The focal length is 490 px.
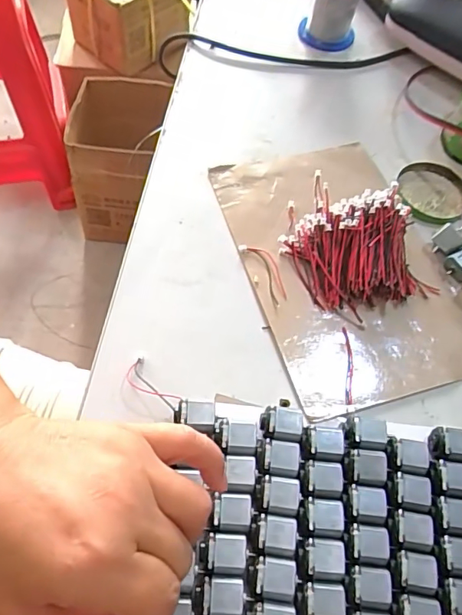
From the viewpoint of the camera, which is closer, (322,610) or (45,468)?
(45,468)

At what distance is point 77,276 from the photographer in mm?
1242

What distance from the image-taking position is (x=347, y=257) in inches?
13.10

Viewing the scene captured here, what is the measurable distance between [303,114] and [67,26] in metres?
1.229

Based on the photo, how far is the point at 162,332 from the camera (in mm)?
314

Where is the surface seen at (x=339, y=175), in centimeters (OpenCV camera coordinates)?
(8.6, -10.4, 39.9)

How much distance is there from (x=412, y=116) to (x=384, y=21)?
0.118 m

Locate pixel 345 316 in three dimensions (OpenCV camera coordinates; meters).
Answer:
(0.076, 0.006, 0.328)

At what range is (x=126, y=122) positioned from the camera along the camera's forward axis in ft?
4.066

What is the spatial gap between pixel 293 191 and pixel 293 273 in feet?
0.249

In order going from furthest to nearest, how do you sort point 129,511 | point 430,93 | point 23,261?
point 23,261 > point 430,93 > point 129,511

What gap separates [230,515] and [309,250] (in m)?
0.183

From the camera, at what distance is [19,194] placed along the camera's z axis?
1.267 meters

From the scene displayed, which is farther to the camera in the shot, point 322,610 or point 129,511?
point 322,610

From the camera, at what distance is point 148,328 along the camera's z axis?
1.033ft

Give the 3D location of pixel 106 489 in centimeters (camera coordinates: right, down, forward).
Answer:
(-4.8, 7.0, 18.5)

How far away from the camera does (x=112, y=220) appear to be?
1.201 meters

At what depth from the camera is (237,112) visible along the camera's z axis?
42.1 cm

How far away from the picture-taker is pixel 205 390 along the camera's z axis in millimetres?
296

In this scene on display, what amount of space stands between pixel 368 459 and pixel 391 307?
0.114 m

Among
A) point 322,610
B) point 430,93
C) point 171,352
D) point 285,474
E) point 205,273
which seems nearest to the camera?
point 322,610

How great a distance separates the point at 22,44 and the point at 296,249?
974 millimetres

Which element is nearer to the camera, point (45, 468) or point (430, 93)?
point (45, 468)
